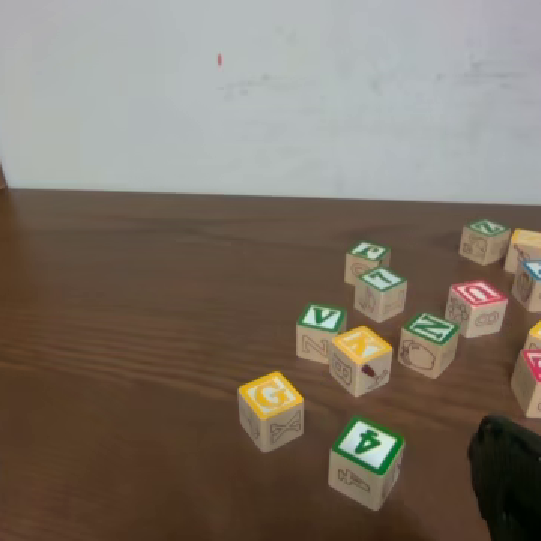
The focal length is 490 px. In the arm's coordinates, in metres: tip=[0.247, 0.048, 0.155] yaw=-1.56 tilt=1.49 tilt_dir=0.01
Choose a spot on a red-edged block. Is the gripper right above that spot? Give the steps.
Red-edged block: pixel (475, 308)
Spot straight below the gripper: below the picture
Gap right in the picture ≈ 0.172 m
Gap up in the picture ≈ 0.224 m
Picture right, in the arm's axes = (cos(yaw), sin(yaw)) = (cos(-1.56), sin(-1.56)) = (0.011, -1.000)
Picture up, in the arm's axes = (-sin(yaw), cos(yaw)) = (1.000, 0.011)
Move = gap right · picture right + gap up · picture up = 0.172 · (0.011, -1.000) + 0.224 · (1.000, 0.011) = (0.226, -0.170) m
Target = tip + move = (0.247, 0.048) + (0.226, -0.170) = (0.473, -0.122) m
Distance to move = √(0.226² + (-0.170)²) = 0.283 m
Lined up (within 0.02 m)? 0.283 ≥ 0.02, so no
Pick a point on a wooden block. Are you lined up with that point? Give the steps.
Wooden block: pixel (368, 445)
Spot straight below the gripper: below the picture
Gap right in the picture ≈ 0.067 m
Gap up in the picture ≈ 0.109 m
Picture right, in the arm's axes = (cos(yaw), sin(yaw)) = (cos(-1.56), sin(-1.56)) = (0.011, -1.000)
Picture up, in the arm's axes = (-sin(yaw), cos(yaw)) = (1.000, 0.011)
Move = gap right · picture right + gap up · picture up = 0.067 · (0.011, -1.000) + 0.109 · (1.000, 0.011) = (0.110, -0.066) m
Target = tip + move = (0.247, 0.048) + (0.110, -0.066) = (0.357, -0.018) m
Distance to move = √(0.110² + (-0.066)²) = 0.128 m
Lined up (within 0.02 m)? 0.128 ≥ 0.02, so no
